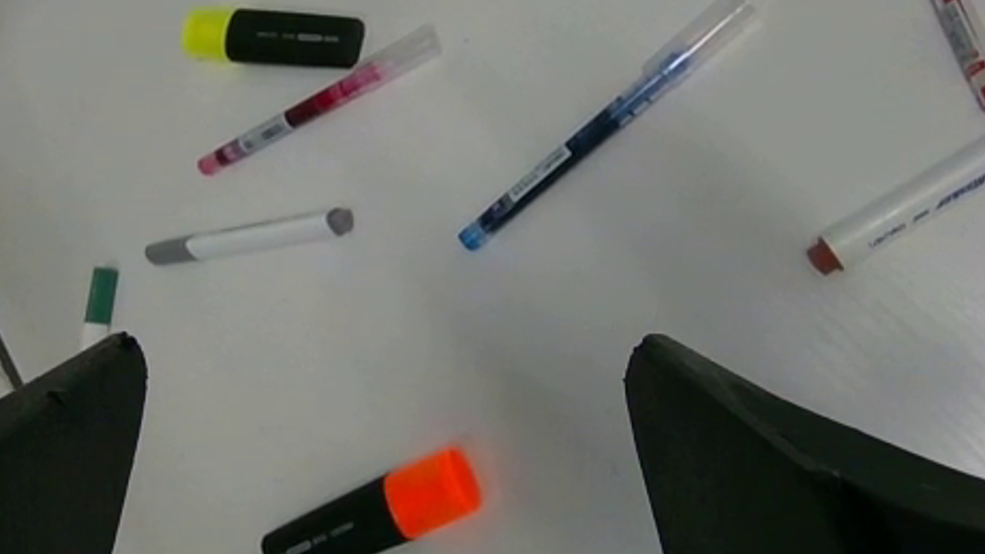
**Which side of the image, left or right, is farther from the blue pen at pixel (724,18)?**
left

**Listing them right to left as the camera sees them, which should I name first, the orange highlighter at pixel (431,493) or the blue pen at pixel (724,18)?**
the blue pen

